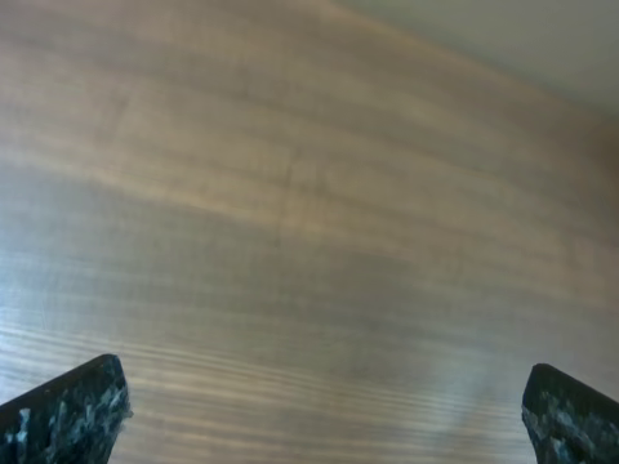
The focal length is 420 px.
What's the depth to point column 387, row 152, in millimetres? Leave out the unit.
479

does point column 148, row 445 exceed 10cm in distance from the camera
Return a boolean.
True

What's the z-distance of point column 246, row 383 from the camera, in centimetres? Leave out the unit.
31.6

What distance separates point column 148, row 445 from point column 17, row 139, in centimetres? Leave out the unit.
25.9

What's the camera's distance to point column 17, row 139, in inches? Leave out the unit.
13.6

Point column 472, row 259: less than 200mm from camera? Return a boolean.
False

